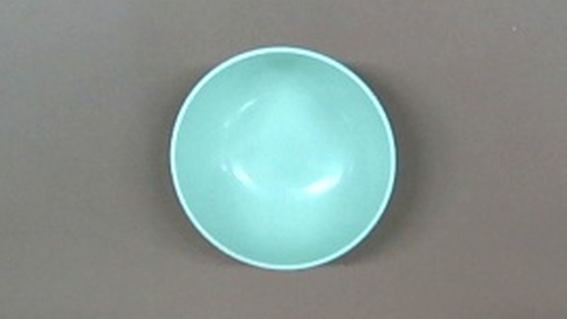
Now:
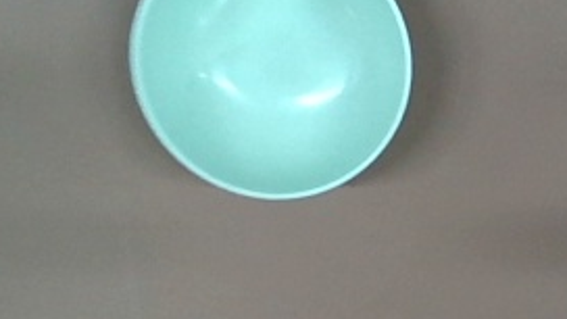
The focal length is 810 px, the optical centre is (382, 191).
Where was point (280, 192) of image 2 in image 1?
[286, 264]
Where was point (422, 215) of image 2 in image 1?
[405, 290]
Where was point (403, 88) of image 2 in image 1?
[388, 178]
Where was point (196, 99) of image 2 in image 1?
[219, 188]
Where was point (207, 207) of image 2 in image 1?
[222, 283]
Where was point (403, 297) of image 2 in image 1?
out of view
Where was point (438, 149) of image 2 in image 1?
[418, 232]
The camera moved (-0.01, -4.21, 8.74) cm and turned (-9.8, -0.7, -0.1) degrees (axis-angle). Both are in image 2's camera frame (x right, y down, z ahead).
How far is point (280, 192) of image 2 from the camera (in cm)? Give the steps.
In image 1: (286, 264)
Lens distortion: small
Corrected for the turn = (286, 264) rotated by (9.8, 0.7, 0.1) degrees = (296, 125)
Shift in y = 125 − 192 = -67 px
Pixels from centre = 125 − 191 = -66 px
Depth = (focal length × move down − pixels from centre × move ahead) / shift = (810 × (-4.21) − (-66) × 8.74) / (-67) = (-3410.1 − (-576.84)) / (-67) = -2833.26 / (-67) = 42.3 cm
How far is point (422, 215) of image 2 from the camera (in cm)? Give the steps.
In image 1: (405, 290)
Lens distortion: small
Corrected for the turn = (405, 290) rotated by (9.8, 0.7, 0.1) degrees = (415, 151)
Shift in y = 151 − 215 = -64 px
Pixels from centre = 151 − 191 = -40 px
Depth = (focal length × move down − pixels from centre × move ahead) / shift = (810 × (-4.21) − (-40) × 8.74) / (-64) = (-3410.1 − (-349.6)) / (-64) = -3060.5 / (-64) = 47.8 cm
